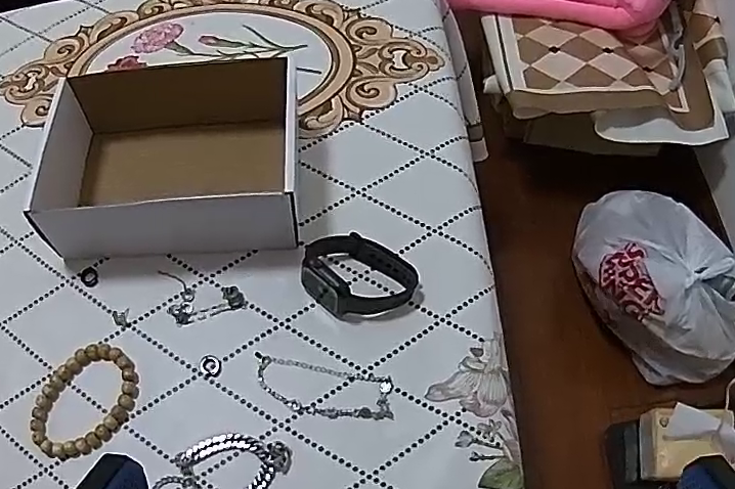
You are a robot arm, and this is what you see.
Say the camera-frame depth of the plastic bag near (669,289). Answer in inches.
29.4 in

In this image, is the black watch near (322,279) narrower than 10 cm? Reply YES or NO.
YES

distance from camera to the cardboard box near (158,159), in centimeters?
45.3 cm

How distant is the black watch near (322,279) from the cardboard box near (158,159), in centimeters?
17.9 cm

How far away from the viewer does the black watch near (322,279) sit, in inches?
15.4 in

